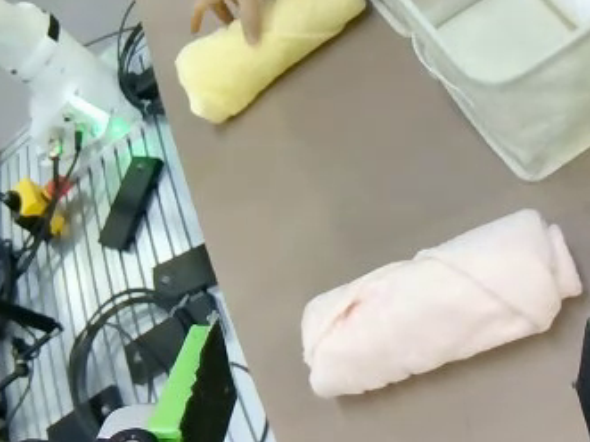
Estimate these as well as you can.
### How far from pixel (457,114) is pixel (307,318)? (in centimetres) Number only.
24.1

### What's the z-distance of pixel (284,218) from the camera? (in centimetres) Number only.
64.2

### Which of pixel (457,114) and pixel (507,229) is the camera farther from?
pixel (457,114)

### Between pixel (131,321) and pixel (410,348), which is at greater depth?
pixel (131,321)

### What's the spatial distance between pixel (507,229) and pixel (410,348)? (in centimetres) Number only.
11.3

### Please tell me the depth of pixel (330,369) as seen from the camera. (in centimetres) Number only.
48.0

